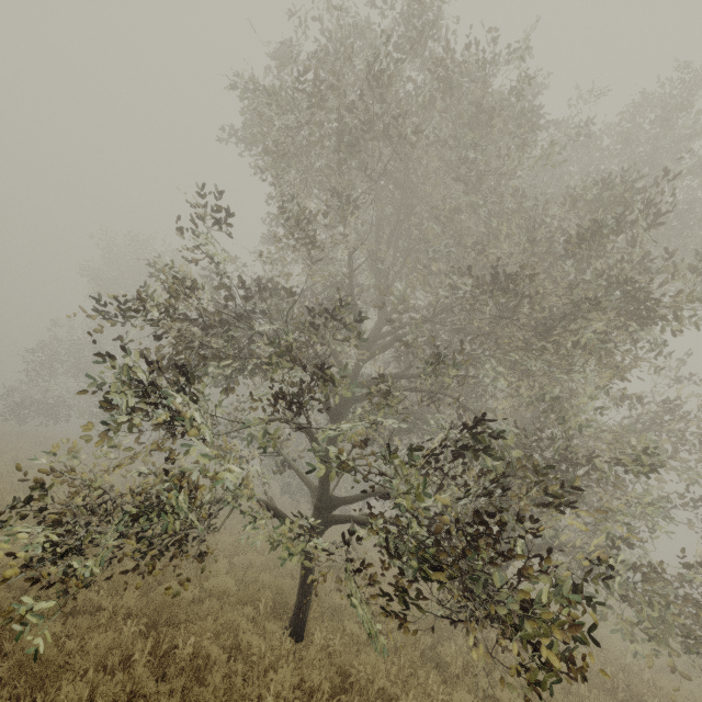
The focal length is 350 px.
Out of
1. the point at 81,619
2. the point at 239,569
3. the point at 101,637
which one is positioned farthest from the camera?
the point at 239,569

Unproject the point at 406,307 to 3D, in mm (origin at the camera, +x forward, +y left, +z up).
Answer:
(7941, -1253, 980)

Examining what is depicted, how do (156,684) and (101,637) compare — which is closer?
(156,684)

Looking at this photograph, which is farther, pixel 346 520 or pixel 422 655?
pixel 422 655

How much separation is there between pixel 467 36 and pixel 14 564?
1005 cm

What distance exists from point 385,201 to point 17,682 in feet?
37.9

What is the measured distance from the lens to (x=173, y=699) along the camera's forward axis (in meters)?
4.50

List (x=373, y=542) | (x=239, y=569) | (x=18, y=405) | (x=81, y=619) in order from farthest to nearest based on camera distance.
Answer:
1. (x=18, y=405)
2. (x=373, y=542)
3. (x=239, y=569)
4. (x=81, y=619)

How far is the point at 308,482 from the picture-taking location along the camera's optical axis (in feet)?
27.0

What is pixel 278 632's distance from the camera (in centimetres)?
700

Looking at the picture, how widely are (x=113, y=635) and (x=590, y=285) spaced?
32.4 ft

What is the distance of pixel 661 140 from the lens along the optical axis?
8.84 metres

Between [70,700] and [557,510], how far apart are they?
623 centimetres

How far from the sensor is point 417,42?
677cm

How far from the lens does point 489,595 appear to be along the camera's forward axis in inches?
166

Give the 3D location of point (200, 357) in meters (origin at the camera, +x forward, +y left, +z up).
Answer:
(5.47, 2.35, -0.09)

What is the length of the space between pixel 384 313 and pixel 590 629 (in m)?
7.41

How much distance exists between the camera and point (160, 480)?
727 cm

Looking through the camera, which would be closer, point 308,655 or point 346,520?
point 308,655

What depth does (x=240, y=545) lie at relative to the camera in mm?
11289

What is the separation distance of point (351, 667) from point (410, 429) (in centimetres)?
613

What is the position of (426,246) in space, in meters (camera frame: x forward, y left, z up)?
(10.34, -2.21, 3.08)
